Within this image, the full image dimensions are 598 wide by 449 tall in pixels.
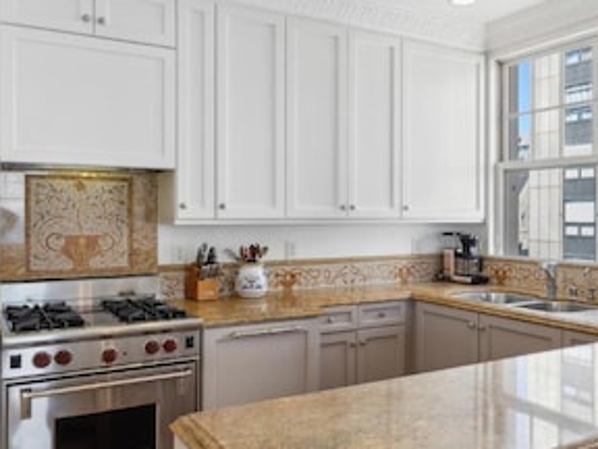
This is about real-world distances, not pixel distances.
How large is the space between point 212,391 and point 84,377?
1.90 feet

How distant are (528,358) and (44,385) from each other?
1851mm

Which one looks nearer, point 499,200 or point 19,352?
point 19,352

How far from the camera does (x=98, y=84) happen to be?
2924 millimetres

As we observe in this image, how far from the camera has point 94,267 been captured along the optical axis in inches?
128

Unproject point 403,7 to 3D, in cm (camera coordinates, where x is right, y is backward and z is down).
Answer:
(64, -373, -132)

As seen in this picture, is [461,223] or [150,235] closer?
[150,235]

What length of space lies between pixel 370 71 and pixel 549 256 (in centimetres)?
162

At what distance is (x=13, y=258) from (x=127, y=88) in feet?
3.25

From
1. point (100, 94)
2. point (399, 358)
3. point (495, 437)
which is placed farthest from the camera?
point (399, 358)

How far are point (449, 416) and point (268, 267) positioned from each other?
242cm

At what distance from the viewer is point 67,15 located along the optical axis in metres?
2.87

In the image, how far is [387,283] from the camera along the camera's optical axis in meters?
4.10

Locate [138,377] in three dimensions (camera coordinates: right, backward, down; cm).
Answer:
(-69, -269, 66)

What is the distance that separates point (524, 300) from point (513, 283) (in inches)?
9.7

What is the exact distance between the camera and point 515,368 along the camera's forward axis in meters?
1.77

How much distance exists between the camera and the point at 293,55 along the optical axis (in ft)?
11.3

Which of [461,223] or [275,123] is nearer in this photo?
[275,123]

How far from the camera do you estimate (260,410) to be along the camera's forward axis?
1.44 metres

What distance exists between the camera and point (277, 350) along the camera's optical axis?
3038 mm

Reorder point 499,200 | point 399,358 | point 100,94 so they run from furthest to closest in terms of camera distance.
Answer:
point 499,200, point 399,358, point 100,94

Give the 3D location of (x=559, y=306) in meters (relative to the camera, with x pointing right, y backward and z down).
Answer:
(1.45, -3.35, 0.45)

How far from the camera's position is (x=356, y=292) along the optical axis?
373 centimetres
